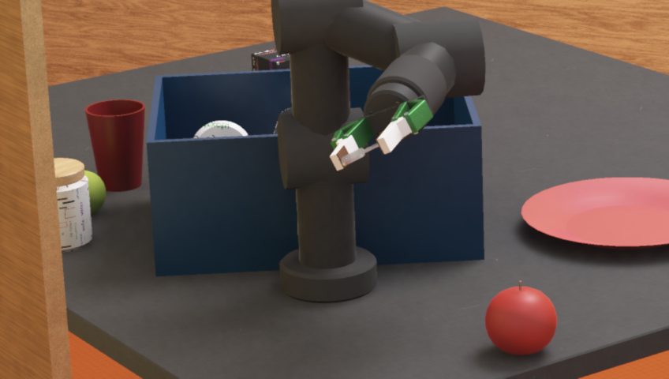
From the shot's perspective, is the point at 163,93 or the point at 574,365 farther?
the point at 163,93

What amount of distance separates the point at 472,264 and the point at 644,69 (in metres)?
0.900

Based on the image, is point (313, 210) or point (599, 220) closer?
point (313, 210)

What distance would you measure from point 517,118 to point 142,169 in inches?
22.16

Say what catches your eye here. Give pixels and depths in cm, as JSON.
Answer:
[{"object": "cup", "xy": [117, 142], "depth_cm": 307.8}]

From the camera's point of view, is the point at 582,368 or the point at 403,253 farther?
the point at 403,253

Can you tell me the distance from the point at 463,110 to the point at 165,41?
3083 millimetres

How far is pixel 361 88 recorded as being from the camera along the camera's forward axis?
3027 millimetres

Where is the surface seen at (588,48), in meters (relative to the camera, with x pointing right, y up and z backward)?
(0.588, 0.326, -5.327)

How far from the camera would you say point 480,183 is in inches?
108.96

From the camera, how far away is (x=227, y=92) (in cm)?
302.2

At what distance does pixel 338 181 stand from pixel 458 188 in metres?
0.182

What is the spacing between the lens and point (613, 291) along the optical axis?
267.8 centimetres

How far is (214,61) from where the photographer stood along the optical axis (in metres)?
3.730

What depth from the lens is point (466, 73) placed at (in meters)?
2.551

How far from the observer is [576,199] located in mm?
2963

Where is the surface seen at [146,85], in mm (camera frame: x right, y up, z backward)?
(-296, 163, -3611)

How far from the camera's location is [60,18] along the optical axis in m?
6.041
